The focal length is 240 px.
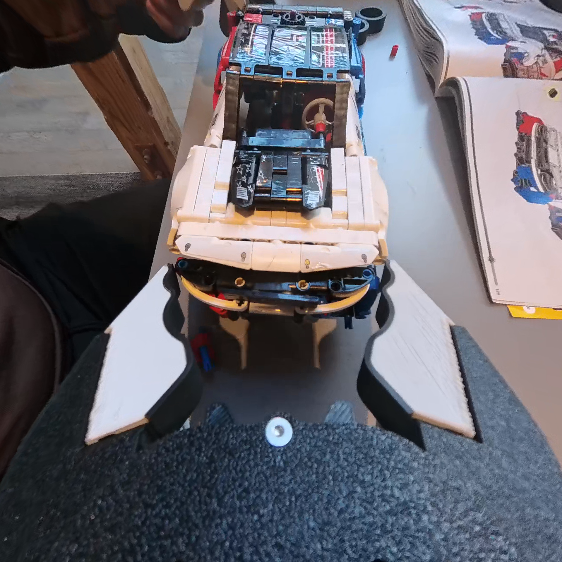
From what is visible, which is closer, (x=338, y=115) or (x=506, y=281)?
(x=338, y=115)

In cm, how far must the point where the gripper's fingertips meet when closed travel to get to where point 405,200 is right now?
14.4

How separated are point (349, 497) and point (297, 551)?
1.2 cm

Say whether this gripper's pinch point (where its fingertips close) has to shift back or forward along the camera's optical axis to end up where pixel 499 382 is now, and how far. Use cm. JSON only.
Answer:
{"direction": "back", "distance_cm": 8.5}

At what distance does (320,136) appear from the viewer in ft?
0.482

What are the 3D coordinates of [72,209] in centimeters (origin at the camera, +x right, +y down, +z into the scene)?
(-31.2, -10.7, 35.3)

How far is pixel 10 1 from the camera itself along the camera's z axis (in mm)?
242

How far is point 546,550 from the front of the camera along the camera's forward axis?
4.0 cm

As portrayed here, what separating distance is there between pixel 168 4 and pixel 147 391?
1.254 ft

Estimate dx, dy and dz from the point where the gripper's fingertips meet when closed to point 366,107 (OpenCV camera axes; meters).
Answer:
(0.099, -0.184, 0.116)

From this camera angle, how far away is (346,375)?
0.521ft

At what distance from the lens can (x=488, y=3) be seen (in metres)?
0.324

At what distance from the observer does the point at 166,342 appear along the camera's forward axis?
7.8cm

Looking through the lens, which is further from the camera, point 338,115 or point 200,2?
point 200,2

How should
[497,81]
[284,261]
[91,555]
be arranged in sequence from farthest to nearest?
[497,81] → [284,261] → [91,555]

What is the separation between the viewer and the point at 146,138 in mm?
921

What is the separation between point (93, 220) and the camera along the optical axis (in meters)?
0.342

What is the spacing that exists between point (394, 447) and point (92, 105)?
2061mm

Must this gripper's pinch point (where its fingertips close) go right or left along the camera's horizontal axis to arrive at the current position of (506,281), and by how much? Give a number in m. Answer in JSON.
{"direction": "right", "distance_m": 0.172}

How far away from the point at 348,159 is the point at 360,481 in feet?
0.476

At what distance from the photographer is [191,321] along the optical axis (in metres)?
0.175

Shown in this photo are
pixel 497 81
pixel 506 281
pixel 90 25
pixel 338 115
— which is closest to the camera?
pixel 338 115

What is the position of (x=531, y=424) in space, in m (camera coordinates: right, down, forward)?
(0.062, 0.036, 0.059)

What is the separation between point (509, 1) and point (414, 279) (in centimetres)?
48.0

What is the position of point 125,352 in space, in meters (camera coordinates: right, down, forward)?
(-0.049, 0.022, 0.074)

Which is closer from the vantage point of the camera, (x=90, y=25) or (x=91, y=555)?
(x=91, y=555)

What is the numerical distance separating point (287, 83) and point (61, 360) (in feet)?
1.127
